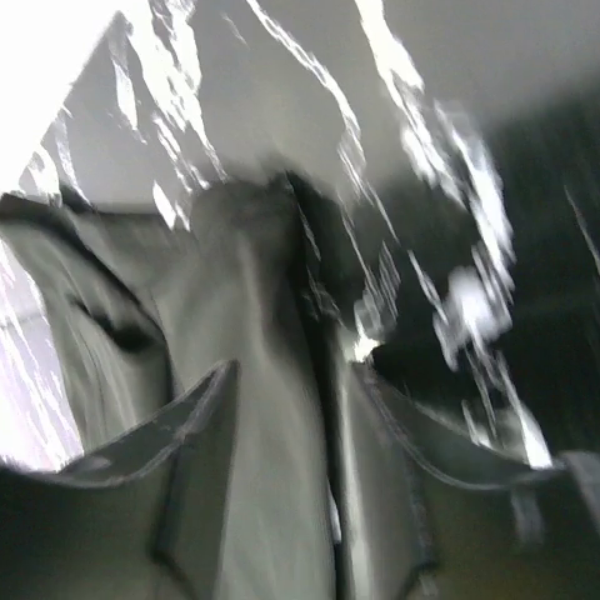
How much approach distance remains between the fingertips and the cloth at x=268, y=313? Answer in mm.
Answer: approx. 18 mm
